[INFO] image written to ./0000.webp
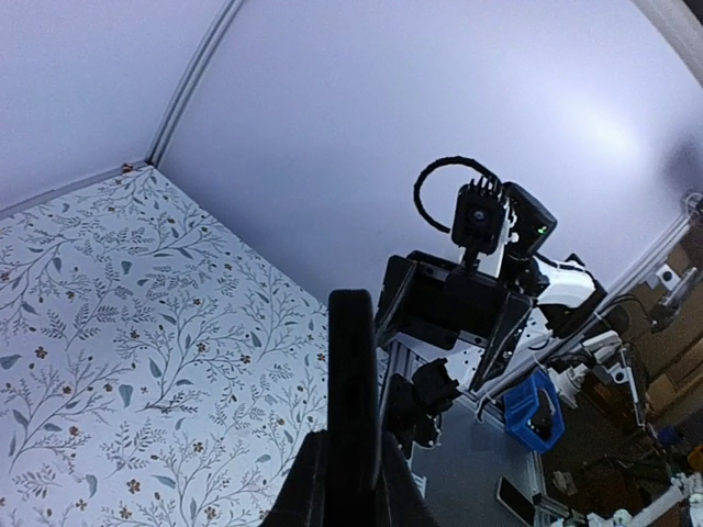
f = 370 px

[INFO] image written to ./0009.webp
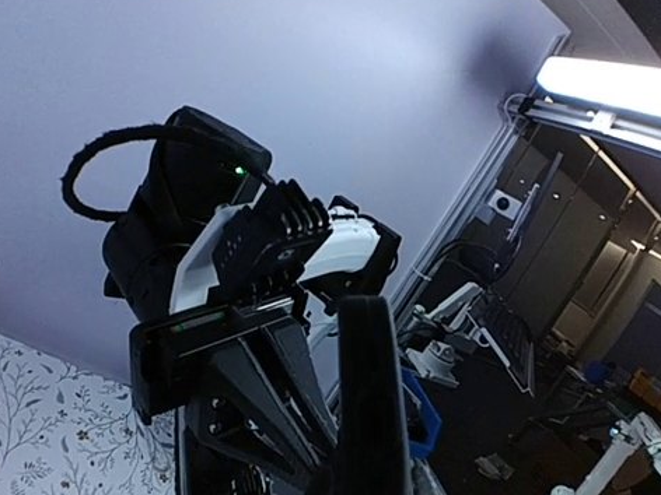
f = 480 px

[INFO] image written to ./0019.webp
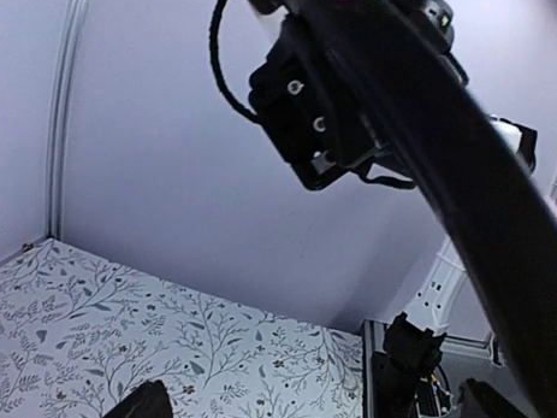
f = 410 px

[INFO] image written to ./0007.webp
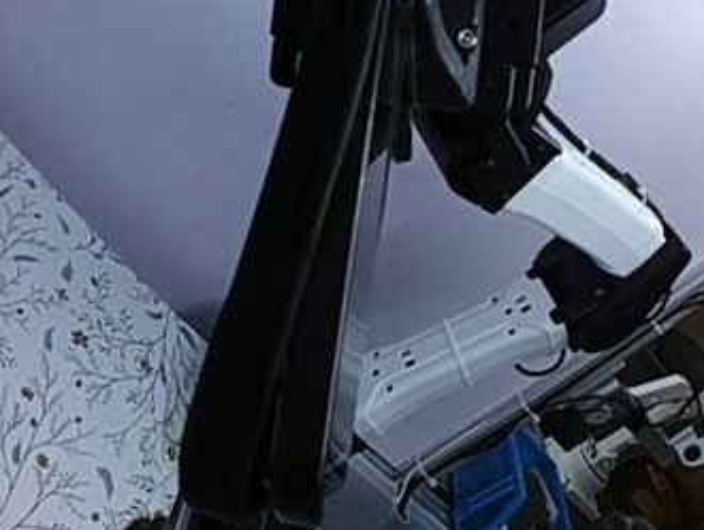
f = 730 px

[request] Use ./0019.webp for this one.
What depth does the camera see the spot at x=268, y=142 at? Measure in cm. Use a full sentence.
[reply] Looking through the camera, the spot at x=268, y=142 is about 74.0 cm away.
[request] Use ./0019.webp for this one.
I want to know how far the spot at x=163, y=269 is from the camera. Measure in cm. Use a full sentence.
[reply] The camera's distance to the spot at x=163, y=269 comes out to 85.3 cm.
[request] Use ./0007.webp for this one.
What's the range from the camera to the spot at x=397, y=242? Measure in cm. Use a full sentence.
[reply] The distance from the camera to the spot at x=397, y=242 is 78.8 cm.
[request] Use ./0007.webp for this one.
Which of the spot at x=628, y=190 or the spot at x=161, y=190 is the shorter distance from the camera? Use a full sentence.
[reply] Out of the spot at x=628, y=190 and the spot at x=161, y=190, closest to the camera is the spot at x=628, y=190.
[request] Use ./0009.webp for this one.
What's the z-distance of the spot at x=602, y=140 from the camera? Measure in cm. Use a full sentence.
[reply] The camera sees the spot at x=602, y=140 at a depth of 56.7 cm.
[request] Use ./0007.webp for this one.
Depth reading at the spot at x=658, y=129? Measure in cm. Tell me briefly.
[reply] The depth of the spot at x=658, y=129 is 71.8 cm.
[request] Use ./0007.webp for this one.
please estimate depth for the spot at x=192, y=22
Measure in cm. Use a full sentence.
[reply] The z-distance from the camera to the spot at x=192, y=22 is 68.5 cm.
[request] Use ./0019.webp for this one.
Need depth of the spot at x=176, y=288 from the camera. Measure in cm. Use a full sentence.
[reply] The spot at x=176, y=288 has a depth from the camera of 78.4 cm.
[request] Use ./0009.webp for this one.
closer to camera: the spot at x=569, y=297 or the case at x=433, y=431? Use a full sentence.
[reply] Between the case at x=433, y=431 and the spot at x=569, y=297, the nearer to the camera turns out to be the case at x=433, y=431.
